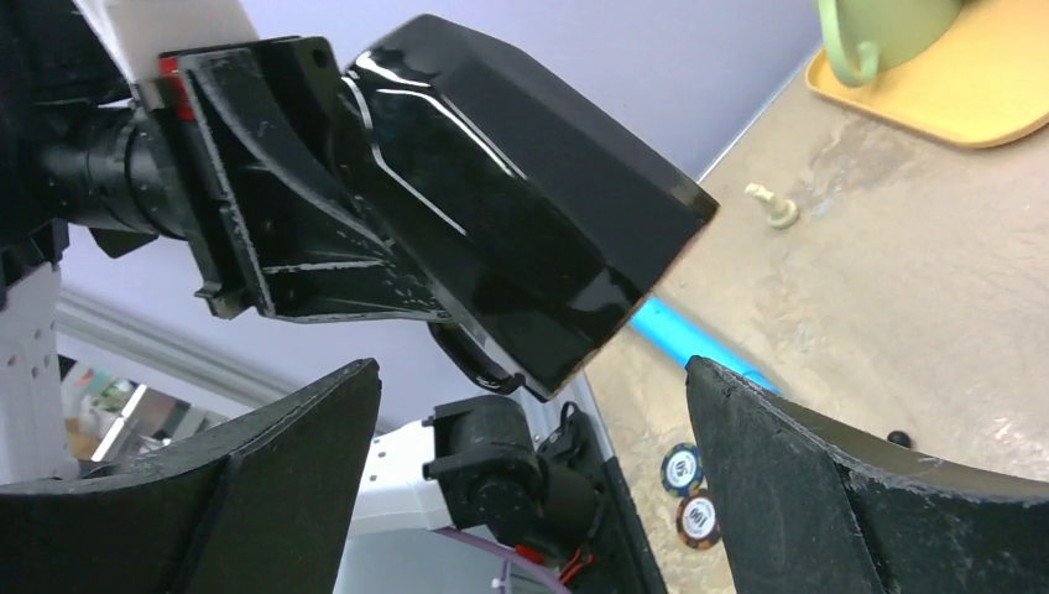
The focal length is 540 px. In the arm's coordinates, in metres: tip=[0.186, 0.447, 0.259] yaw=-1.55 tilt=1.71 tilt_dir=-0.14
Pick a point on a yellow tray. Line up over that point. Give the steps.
Yellow tray: pixel (966, 93)
Spot straight below the gripper: below the image
Gap right in the image ≈ 0.202 m
Gap up in the image ≈ 0.262 m
Image right, in the arm's axes = (cos(yaw), sin(yaw)) = (cos(-1.55), sin(-1.55)) = (0.021, -1.000)
Image up, in the arm's axes = (-sin(yaw), cos(yaw)) = (1.000, 0.021)
Move = gap right · image right + gap up · image up = 0.202 · (0.021, -1.000) + 0.262 · (1.000, 0.021) = (0.266, -0.196) m
Goal = tip + move = (0.186, 0.447) + (0.266, -0.196) = (0.452, 0.251) m
Length of the move = √(0.266² + (-0.196)²) = 0.330 m
Lined up to begin with (within 0.02 m)? 0.330 ≥ 0.02, so no
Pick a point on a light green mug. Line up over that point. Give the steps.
Light green mug: pixel (880, 31)
Spot straight below the gripper: below the image
Gap right in the image ≈ 0.204 m
Gap up in the image ≈ 0.330 m
Image right, in the arm's axes = (cos(yaw), sin(yaw)) = (cos(-1.55), sin(-1.55)) = (0.021, -1.000)
Image up, in the arm's axes = (-sin(yaw), cos(yaw)) = (1.000, 0.021)
Move = gap right · image right + gap up · image up = 0.204 · (0.021, -1.000) + 0.330 · (1.000, 0.021) = (0.334, -0.197) m
Goal = tip + move = (0.186, 0.447) + (0.334, -0.197) = (0.520, 0.250) m
Length of the move = √(0.334² + (-0.197)²) = 0.388 m
Lined up to begin with (within 0.02 m)? 0.388 ≥ 0.02, so no
